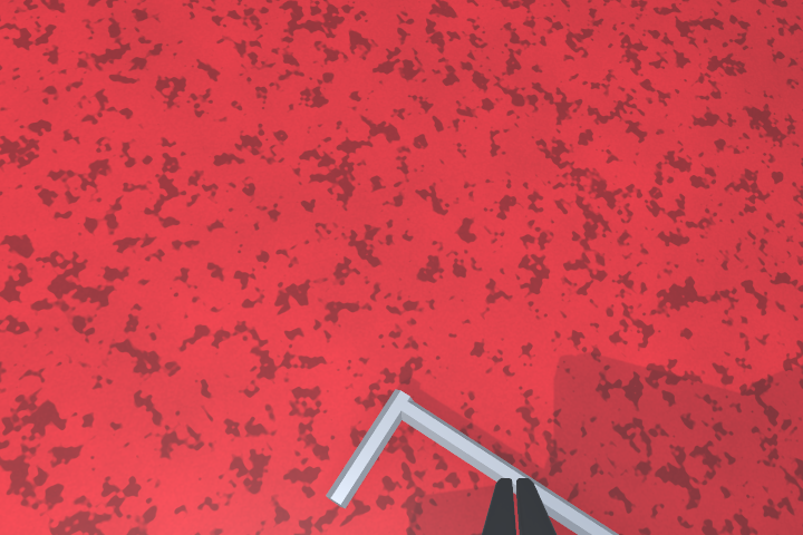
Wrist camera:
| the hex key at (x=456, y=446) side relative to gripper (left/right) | Left. |
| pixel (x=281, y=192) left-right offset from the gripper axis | 5.5 centimeters to the left. |
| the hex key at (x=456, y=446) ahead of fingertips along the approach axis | 2.5 centimeters. |
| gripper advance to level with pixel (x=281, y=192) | 7.5 centimeters. |
